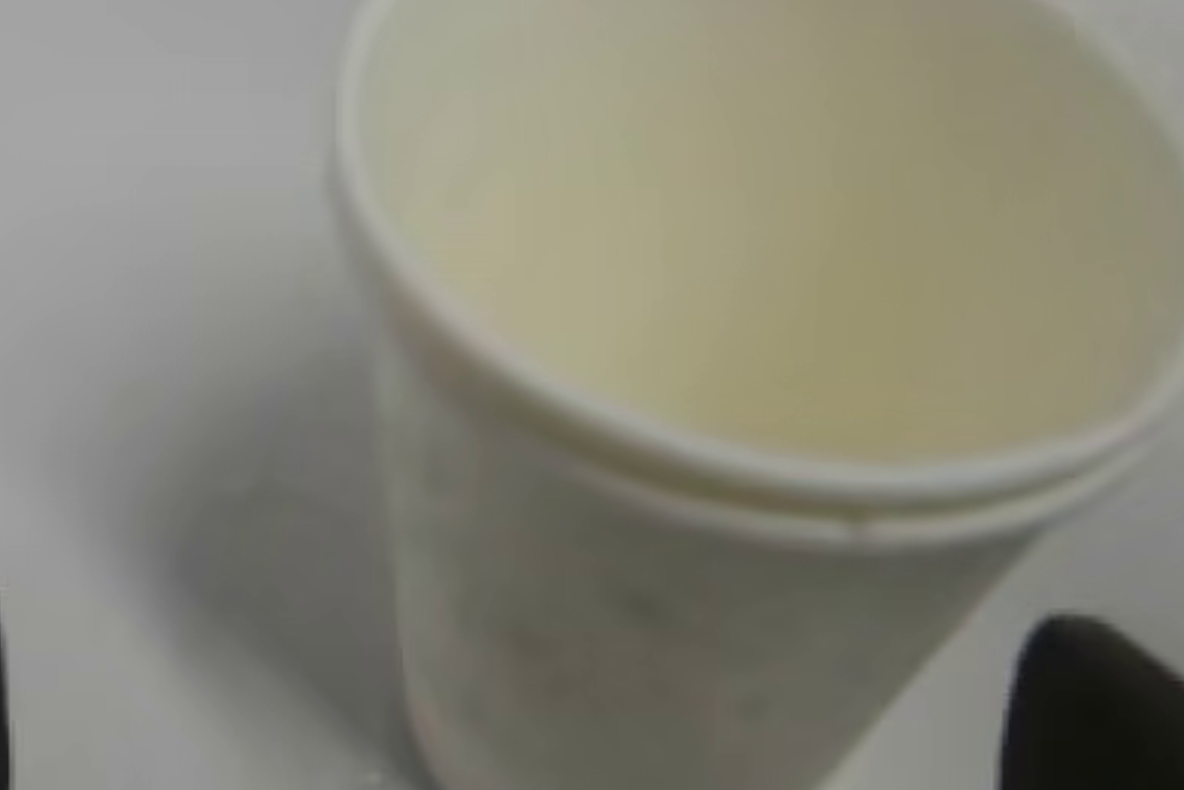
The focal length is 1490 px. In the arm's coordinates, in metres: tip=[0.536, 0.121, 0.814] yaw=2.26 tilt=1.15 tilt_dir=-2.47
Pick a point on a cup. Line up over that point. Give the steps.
Cup: at (740, 513)
Where the gripper would land: (511, 758)
Gap right in the picture ≈ 0.014 m
Gap up in the picture ≈ 0.000 m
Picture right, in the arm's axes = (cos(yaw), sin(yaw)) = (cos(2.26), sin(2.26)) = (-0.636, 0.772)
Picture up, in the arm's axes = (-sin(yaw), cos(yaw)) = (-0.772, -0.636)
Move = gap right × picture right + gap up × picture up = 0.014 × (-0.636, 0.772) + 0.000 × (-0.772, -0.636) = (-0.009, 0.011) m
New position = tip + move = (0.536, 0.121) + (-0.009, 0.011) = (0.527, 0.132) m
Length of the move = √((-0.009)² + 0.011²) = 0.014 m
Already lined up (within 0.02 m)? 0.014 < 0.02, so yes
